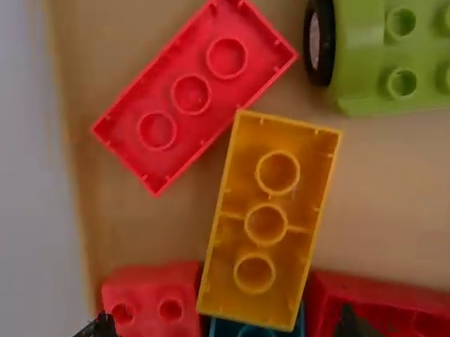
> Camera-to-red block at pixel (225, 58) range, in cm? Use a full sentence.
From the viewpoint of this photo, the red block at pixel (225, 58) is 11.4 centimetres away.
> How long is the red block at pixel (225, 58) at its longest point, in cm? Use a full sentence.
Lengthwise, the red block at pixel (225, 58) comes in at around 6.3 centimetres.
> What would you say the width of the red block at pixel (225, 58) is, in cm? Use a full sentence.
For the red block at pixel (225, 58), the width is 3.1 centimetres.
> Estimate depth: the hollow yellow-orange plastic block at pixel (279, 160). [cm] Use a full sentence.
The z-distance from the camera to the hollow yellow-orange plastic block at pixel (279, 160) is 10.9 centimetres.
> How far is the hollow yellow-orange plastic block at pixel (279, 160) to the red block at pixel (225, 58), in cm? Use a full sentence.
From the hollow yellow-orange plastic block at pixel (279, 160) to the red block at pixel (225, 58) it is 3.8 centimetres.
